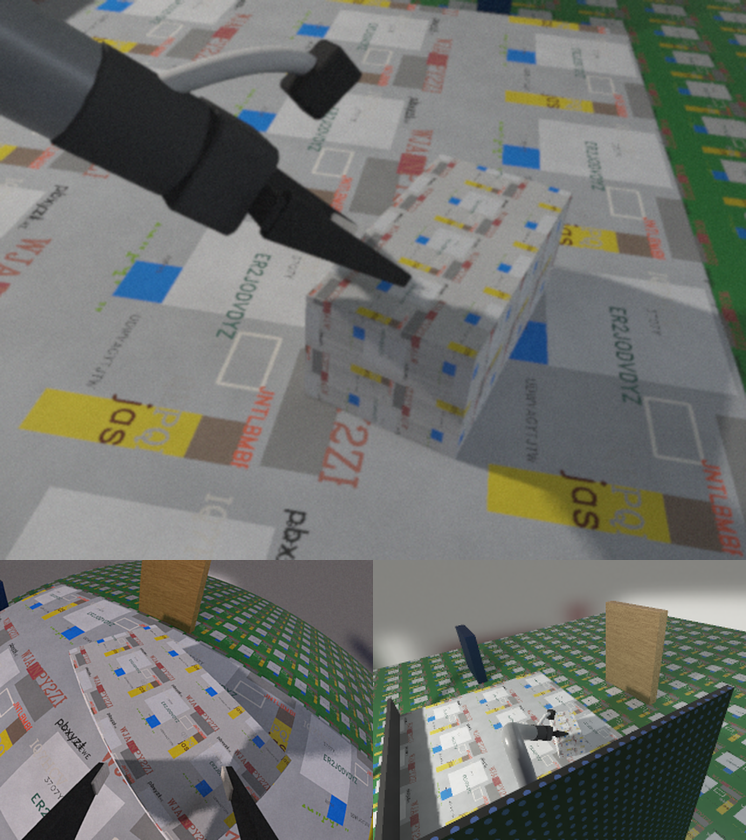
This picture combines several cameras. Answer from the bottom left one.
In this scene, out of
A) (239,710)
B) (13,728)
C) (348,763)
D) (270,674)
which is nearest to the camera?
(239,710)

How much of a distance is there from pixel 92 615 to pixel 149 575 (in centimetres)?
170.7

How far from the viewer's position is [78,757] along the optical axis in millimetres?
196

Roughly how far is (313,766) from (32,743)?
1.410 feet

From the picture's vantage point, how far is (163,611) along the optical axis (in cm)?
187.7

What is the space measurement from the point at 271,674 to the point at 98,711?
183.9cm

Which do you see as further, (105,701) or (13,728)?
(13,728)

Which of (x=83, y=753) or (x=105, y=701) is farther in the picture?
(x=83, y=753)

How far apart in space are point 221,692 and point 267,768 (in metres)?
0.082

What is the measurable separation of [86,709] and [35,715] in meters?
0.088

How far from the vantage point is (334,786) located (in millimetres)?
221

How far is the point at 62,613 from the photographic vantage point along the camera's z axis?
39.9 cm

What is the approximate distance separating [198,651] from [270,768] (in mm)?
287

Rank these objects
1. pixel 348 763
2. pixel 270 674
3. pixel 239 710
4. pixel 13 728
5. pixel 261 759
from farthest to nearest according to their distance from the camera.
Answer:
pixel 270 674 → pixel 348 763 → pixel 13 728 → pixel 239 710 → pixel 261 759

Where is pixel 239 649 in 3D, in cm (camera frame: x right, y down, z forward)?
(56.7, -54.1, 187.9)

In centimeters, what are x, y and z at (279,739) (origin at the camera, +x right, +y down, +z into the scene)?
(14.9, 6.4, 26.6)

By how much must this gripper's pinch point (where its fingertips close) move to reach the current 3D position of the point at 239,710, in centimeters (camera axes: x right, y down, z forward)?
(6.4, -3.7, 5.1)

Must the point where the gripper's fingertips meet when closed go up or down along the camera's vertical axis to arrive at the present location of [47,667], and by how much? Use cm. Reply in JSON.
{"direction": "up", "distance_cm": 10.8}

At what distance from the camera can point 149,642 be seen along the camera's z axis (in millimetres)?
204

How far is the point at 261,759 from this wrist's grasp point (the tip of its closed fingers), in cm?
7.9

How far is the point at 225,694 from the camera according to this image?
6.81 inches

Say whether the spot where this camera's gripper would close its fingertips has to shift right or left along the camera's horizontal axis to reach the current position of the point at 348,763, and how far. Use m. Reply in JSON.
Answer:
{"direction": "right", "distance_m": 0.340}

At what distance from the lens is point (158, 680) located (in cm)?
16.9

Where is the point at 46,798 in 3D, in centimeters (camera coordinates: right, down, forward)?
(-16.6, 11.7, 15.2)

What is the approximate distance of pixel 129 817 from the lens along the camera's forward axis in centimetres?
16.7

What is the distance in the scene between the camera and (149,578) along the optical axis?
5.556 ft
